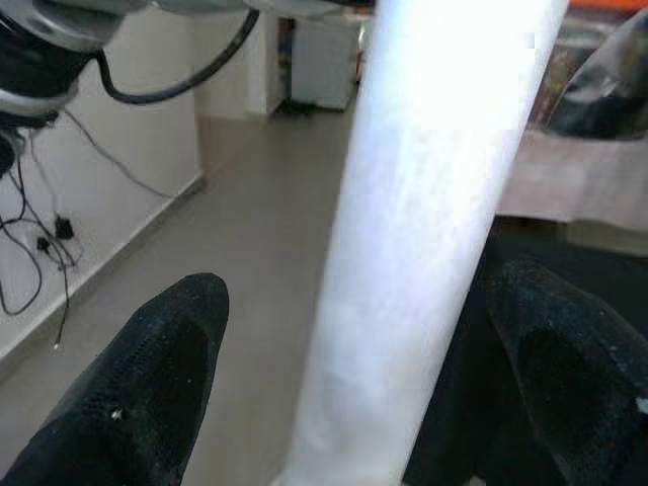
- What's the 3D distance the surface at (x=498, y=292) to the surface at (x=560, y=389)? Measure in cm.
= 2.7
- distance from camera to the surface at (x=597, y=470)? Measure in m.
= 0.064
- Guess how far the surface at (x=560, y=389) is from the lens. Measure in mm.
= 73
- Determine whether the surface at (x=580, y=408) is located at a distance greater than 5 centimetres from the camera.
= yes
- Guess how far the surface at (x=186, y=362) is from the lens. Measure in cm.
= 7.6
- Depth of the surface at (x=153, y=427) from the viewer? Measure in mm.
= 65
